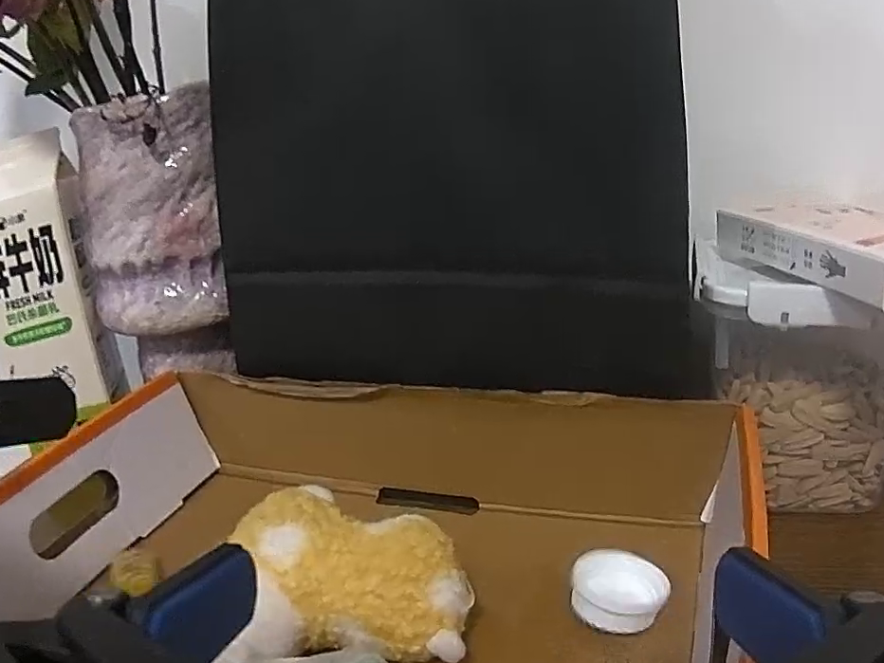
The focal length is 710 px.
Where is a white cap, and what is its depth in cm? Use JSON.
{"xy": [619, 589], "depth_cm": 28.1}
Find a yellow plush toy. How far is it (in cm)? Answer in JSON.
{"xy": [354, 575], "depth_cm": 25.1}
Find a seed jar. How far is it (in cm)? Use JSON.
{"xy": [819, 423], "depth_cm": 31.8}
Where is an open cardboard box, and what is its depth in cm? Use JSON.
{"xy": [468, 442], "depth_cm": 35.8}
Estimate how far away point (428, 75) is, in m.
0.30
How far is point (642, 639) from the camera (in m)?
0.27
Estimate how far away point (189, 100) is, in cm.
35.6
